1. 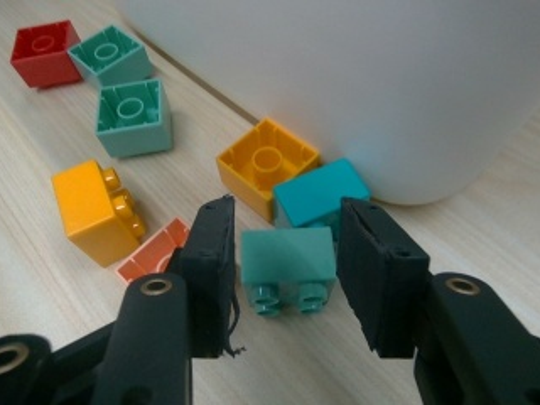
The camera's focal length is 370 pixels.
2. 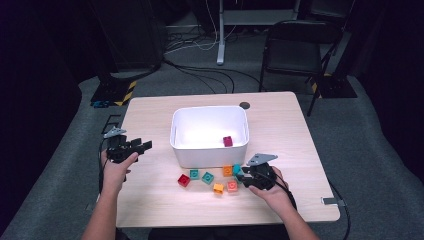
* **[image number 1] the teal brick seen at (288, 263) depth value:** 12 centimetres
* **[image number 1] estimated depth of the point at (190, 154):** 19 centimetres
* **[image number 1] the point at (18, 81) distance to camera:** 22 centimetres
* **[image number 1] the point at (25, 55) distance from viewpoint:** 21 centimetres
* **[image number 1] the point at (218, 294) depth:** 7 centimetres
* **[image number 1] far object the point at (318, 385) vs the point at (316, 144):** the point at (316, 144)
